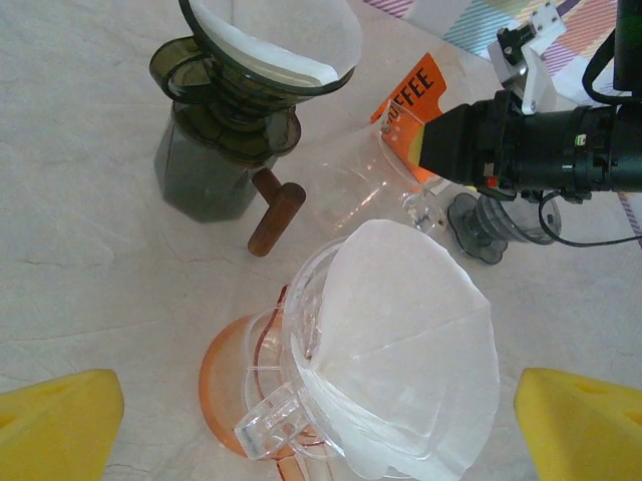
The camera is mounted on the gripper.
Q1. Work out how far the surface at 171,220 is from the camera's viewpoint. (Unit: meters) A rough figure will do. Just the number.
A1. 0.33

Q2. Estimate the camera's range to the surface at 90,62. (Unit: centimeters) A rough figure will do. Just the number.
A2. 35

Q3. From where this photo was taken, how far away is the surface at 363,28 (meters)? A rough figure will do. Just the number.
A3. 0.58

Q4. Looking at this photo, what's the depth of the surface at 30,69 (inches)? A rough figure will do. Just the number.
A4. 13

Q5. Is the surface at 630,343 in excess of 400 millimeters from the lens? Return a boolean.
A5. true

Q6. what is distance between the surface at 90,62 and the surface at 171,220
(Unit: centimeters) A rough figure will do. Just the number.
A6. 17

